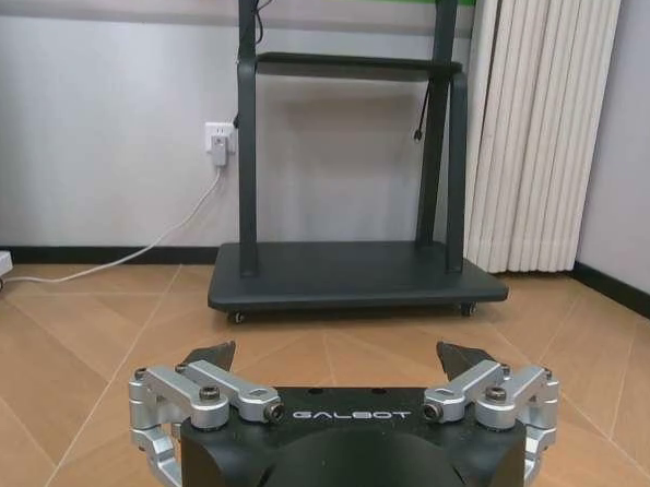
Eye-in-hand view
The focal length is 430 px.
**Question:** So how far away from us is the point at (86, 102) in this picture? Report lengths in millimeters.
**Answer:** 1183 millimeters

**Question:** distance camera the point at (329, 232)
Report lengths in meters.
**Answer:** 1.368 meters

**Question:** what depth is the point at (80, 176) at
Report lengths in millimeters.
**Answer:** 1235 millimeters

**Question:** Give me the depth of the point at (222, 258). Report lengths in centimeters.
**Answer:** 114.3 centimeters

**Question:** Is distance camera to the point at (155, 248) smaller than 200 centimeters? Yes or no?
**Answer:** yes

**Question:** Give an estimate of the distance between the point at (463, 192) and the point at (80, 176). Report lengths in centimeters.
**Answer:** 107.7 centimeters

